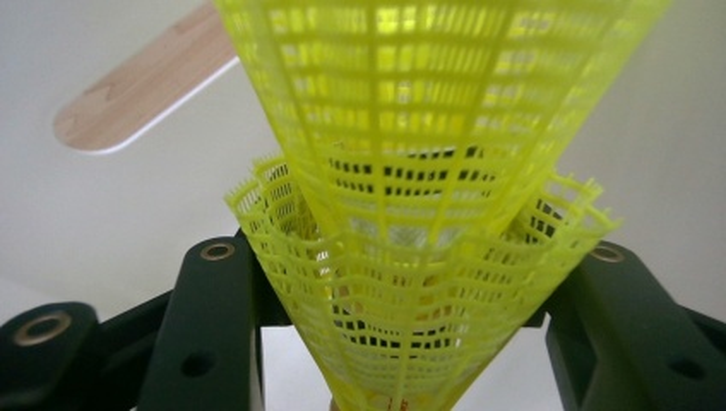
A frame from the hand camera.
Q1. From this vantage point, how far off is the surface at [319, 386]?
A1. The camera is 18.3 cm from the surface at [319, 386].

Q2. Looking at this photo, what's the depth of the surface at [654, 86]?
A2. Close to 19.9 cm.

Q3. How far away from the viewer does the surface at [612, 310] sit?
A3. I'd estimate 6.2 cm.

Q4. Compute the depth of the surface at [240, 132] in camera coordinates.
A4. Approximately 16.0 cm.

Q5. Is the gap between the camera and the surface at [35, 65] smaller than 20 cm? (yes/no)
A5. Yes

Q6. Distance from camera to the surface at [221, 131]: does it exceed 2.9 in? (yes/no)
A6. Yes

